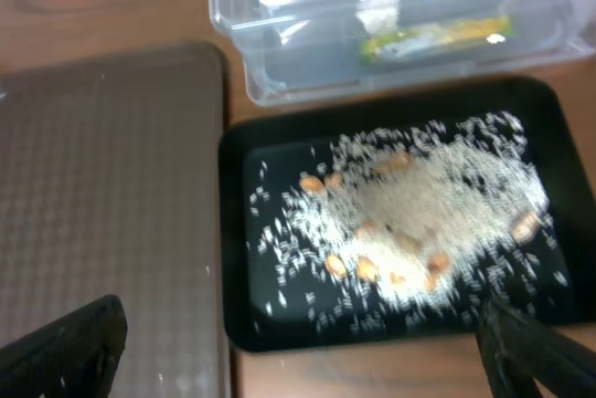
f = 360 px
sideways offset of the brown tray near [83, 186] from fingertips (inches; positive means left) ... 8.4
end effector tip to the black tray near [591, 300] distance (inches) ... 10.3
remaining stroke from the jaw tips to the brown tray near [83, 186] (inches) ... 10.0
